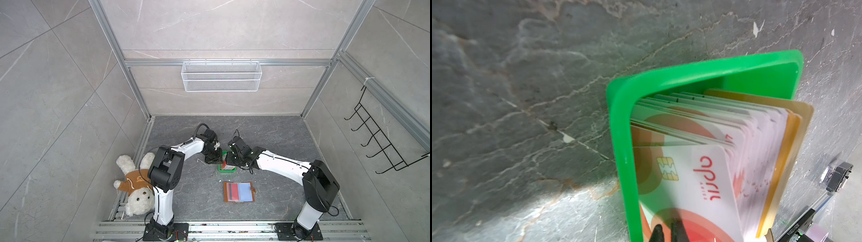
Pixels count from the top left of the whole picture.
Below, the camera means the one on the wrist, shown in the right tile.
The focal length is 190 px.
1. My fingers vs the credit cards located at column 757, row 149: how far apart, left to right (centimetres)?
Right: 4.0 cm.
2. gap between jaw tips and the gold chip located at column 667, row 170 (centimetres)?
Approx. 3.6 cm.
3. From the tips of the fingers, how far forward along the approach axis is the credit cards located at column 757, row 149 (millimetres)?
Approx. 7 mm.
